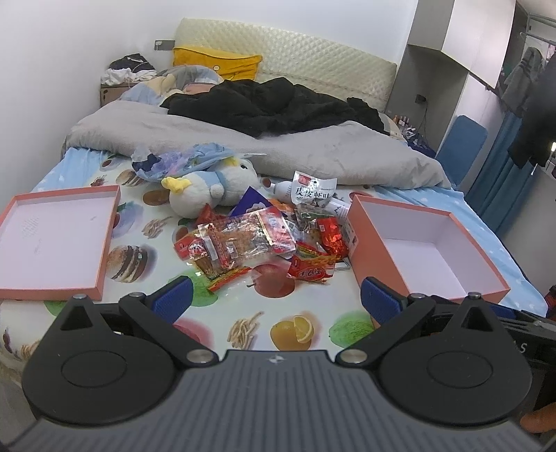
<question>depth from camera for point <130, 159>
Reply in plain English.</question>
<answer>Point <130, 159> sits about 0.72 meters away.</answer>
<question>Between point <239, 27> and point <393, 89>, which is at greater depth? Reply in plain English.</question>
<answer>It's point <393, 89>.</answer>
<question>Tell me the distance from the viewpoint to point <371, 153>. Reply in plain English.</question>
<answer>Around 0.91 meters.</answer>
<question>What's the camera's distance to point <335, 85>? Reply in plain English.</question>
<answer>That's 1.89 meters.</answer>
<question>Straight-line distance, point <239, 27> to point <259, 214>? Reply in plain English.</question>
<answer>Around 1.77 meters, point to point.</answer>
